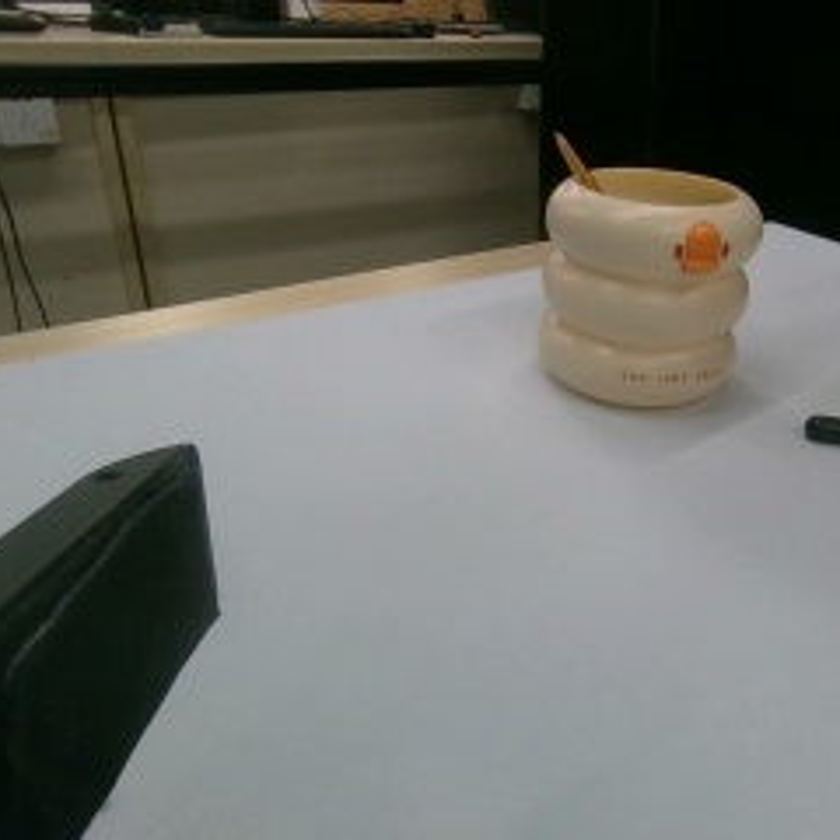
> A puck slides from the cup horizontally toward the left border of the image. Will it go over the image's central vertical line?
yes
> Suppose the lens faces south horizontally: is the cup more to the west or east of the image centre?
west
